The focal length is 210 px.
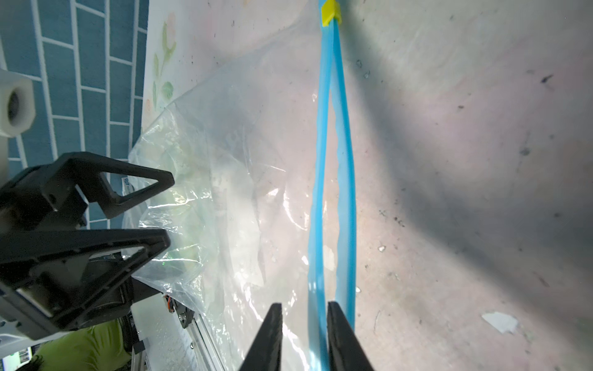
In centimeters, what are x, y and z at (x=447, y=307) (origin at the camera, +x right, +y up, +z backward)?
(7.9, -5.7, -11.3)

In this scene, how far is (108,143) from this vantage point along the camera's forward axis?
47.8 cm

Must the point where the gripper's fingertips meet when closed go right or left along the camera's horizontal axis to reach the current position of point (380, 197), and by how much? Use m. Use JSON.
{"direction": "right", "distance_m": 0.050}

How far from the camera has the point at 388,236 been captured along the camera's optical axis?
0.13 metres

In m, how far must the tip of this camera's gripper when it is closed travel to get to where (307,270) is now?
0.08

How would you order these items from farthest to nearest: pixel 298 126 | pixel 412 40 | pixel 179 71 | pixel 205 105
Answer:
pixel 179 71
pixel 205 105
pixel 298 126
pixel 412 40

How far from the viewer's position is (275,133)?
185 millimetres

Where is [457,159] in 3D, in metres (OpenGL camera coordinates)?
(0.078, 0.016, -0.104)

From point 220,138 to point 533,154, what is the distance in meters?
0.25

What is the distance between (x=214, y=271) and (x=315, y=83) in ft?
0.85

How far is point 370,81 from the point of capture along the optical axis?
0.13 meters

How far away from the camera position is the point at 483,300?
10.3 centimetres

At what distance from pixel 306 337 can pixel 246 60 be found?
247 millimetres

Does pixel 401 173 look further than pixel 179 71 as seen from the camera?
No

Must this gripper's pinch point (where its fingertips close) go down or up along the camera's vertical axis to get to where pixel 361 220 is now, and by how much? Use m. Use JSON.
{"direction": "up", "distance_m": 0.034}

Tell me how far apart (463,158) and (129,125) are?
0.62 meters

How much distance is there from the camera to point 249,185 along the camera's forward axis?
0.715 feet

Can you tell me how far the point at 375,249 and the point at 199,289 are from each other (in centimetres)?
29.7

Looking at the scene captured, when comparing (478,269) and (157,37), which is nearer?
(478,269)

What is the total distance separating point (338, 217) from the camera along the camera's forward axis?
150mm

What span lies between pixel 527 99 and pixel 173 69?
1.290 ft

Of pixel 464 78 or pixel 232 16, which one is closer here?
pixel 464 78

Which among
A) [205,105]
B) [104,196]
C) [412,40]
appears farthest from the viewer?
[205,105]

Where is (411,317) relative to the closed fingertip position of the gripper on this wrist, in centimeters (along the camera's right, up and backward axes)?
(6.7, -1.9, -3.1)

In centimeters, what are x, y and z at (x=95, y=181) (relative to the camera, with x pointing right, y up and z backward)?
(-18.4, 1.1, -18.6)

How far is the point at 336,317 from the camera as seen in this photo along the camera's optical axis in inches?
3.24

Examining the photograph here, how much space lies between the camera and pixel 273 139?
0.616ft
